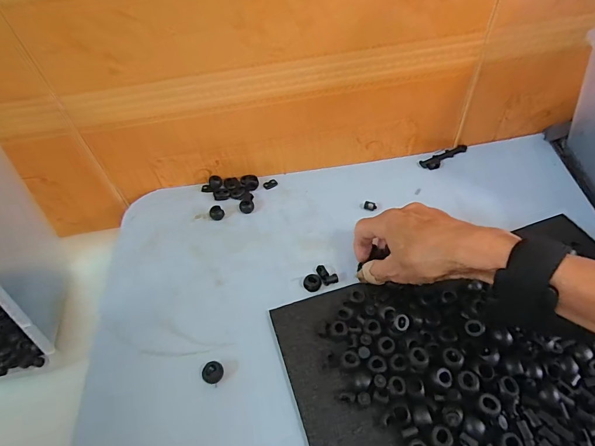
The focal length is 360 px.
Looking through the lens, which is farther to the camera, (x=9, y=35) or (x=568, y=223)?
(x=568, y=223)

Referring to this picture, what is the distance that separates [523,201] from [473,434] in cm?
28.2

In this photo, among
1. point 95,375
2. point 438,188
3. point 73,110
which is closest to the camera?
point 95,375

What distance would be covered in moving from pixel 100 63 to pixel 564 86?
52.8 centimetres

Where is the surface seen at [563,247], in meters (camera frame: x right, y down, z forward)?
(0.265, 0.024, 0.359)

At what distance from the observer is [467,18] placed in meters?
0.365

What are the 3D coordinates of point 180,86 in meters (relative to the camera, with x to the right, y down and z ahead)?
(-0.121, -0.142, 0.374)

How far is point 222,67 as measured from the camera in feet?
1.196

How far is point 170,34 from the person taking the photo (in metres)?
0.336

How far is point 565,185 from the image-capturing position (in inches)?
17.04

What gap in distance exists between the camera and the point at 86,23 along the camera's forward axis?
324 mm

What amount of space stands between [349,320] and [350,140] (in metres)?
0.239

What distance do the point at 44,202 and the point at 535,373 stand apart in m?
0.547

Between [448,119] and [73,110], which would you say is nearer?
[73,110]

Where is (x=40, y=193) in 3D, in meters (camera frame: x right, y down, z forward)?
(-0.306, -0.035, 0.430)

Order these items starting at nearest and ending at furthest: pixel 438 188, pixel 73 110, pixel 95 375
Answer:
pixel 95 375, pixel 73 110, pixel 438 188

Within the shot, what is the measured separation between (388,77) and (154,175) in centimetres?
30.3

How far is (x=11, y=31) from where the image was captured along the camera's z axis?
319 mm

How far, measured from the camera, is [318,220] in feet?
1.396

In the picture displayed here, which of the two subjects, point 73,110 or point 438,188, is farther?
point 438,188

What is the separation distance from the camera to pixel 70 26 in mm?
323

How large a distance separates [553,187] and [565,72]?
14.0 centimetres

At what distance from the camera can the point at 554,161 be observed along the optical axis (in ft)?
1.500
